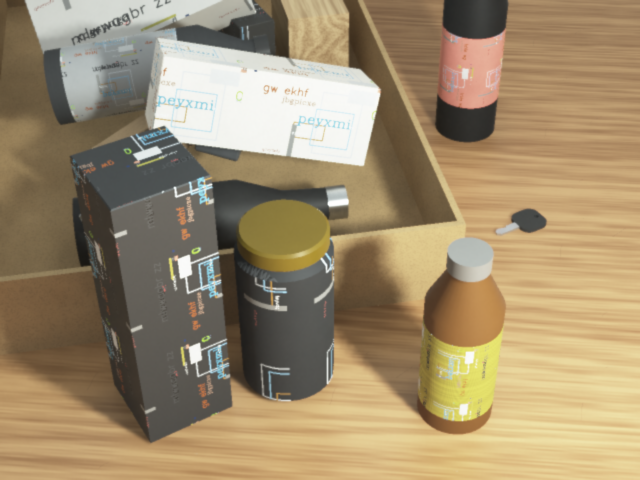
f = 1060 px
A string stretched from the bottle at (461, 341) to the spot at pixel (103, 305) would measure 25 cm.
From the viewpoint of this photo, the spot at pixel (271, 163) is 102 cm away.
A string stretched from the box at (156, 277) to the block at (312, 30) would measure 48 cm.
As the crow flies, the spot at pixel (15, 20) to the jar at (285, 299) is 70 cm.
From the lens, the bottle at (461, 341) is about 70 cm away.
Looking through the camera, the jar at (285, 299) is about 72 cm away.
